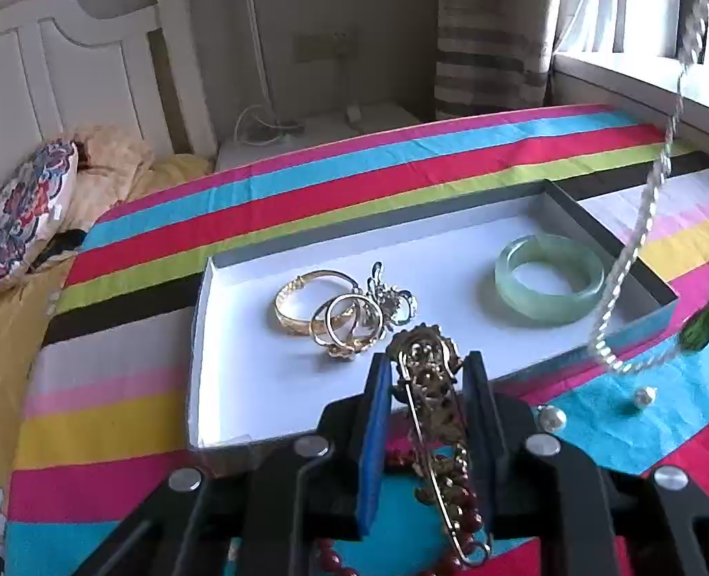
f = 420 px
Tell me the distance between the white tray at (266, 374) and pixel (111, 414). Measure in m. Just the number.
0.122
Compute the depth of pixel (94, 164) in camera coordinates. Measure in m. Just the number.
0.866
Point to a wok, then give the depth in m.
no wok visible
What is the distance between the camera and pixel (185, 448) (m)? Just the number.
0.228
